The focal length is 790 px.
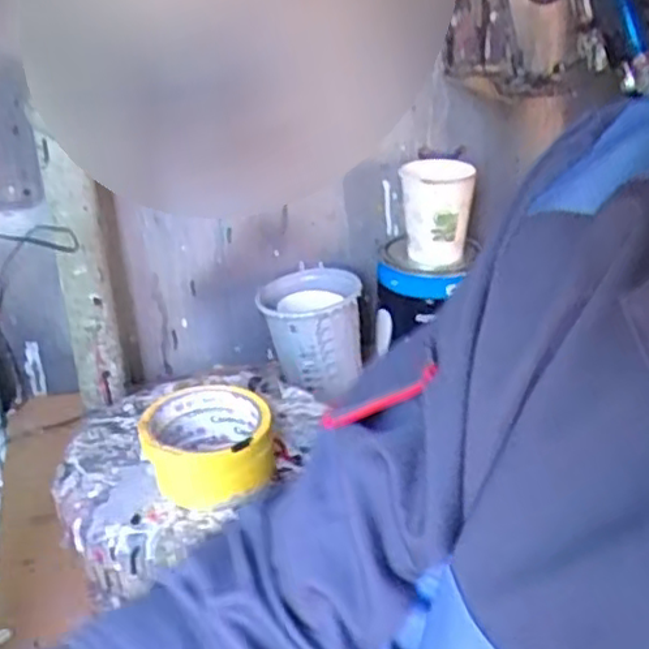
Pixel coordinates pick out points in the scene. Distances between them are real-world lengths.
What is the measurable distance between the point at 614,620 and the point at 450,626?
0.06 meters

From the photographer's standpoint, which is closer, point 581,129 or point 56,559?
point 581,129

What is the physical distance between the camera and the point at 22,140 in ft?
2.33

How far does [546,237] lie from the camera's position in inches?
9.98

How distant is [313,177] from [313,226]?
0.419 feet

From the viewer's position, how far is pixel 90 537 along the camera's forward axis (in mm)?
542

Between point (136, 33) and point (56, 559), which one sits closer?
point (136, 33)

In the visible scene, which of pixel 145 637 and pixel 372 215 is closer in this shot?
pixel 145 637

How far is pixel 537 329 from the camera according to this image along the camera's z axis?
241 mm

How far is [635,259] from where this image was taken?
0.725 ft

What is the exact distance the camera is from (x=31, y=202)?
2.423 ft

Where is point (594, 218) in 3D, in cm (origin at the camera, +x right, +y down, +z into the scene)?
(8.3, -3.2, 24.2)

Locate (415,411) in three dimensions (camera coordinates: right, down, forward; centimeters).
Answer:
(3.1, 3.0, 27.2)

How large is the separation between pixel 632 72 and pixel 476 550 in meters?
0.45

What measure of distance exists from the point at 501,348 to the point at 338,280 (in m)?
0.54

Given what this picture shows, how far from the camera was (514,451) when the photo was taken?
230 millimetres

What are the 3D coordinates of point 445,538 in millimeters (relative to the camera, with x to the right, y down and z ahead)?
(38, 68, 250)

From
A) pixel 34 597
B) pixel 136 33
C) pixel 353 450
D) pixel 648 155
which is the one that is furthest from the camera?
pixel 34 597

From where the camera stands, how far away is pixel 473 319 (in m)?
0.26

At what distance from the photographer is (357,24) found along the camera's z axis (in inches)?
29.99

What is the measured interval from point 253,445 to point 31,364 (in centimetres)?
36.2

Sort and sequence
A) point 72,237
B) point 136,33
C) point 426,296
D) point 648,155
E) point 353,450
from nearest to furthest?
point 648,155 → point 353,450 → point 136,33 → point 72,237 → point 426,296

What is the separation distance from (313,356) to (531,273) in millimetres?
500
